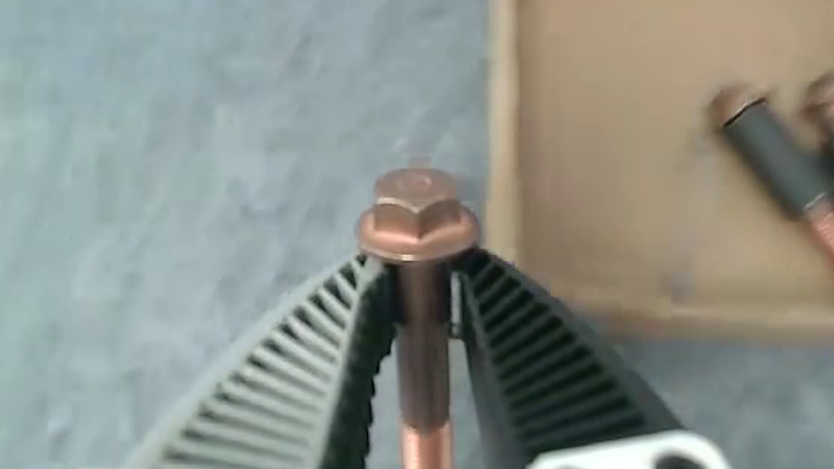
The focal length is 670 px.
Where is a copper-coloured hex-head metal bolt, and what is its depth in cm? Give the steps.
Location: (789, 173)
Endpoints: (785, 210), (827, 175)
Span in the image = sqrt((827 - 785)^2 + (210 - 175)^2) = 55 px
True span ≈ 1.5 cm
Distance = focal length * true span / span in the image = 670 * 1.5 / 55 = 18.3 cm
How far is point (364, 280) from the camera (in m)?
0.106
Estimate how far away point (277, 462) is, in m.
0.076
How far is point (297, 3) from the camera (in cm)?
24.4
